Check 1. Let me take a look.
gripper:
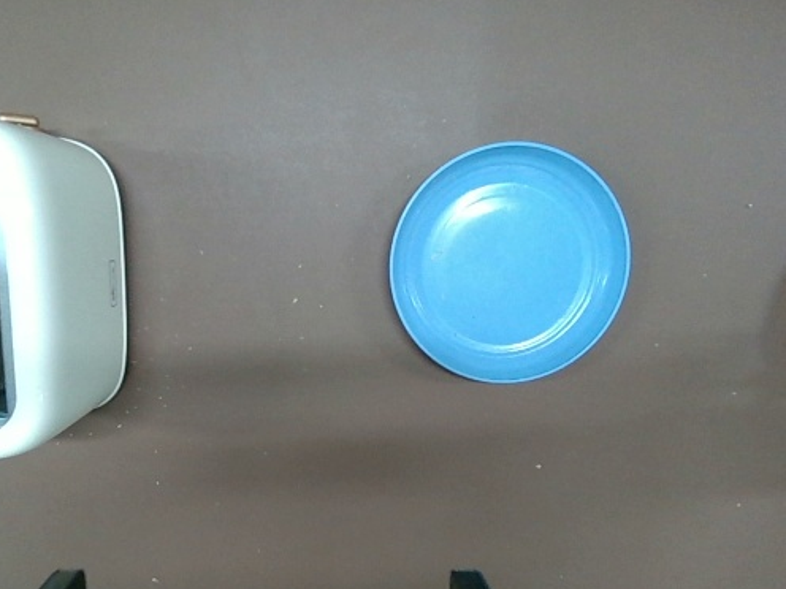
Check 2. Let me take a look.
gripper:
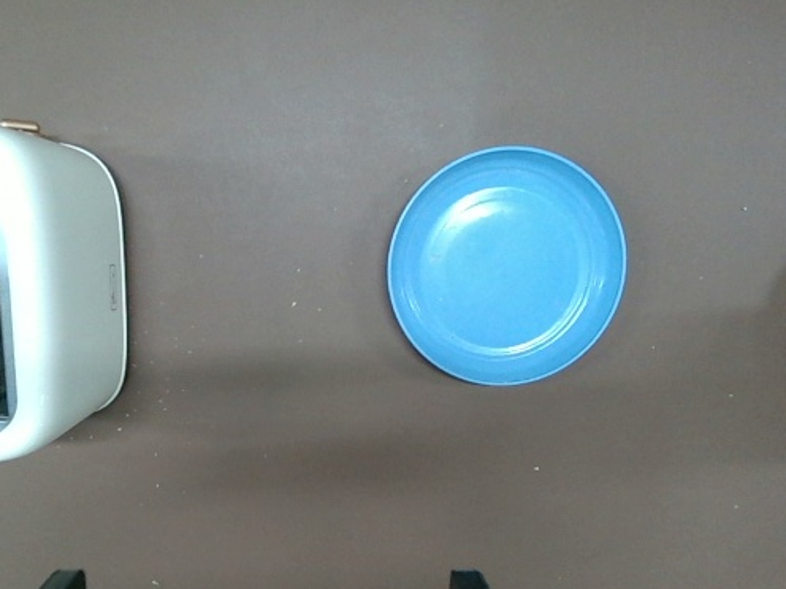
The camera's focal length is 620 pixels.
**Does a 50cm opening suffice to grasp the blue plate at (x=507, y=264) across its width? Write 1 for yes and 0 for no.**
1

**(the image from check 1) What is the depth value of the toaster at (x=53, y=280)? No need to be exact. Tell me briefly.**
Around 39cm.

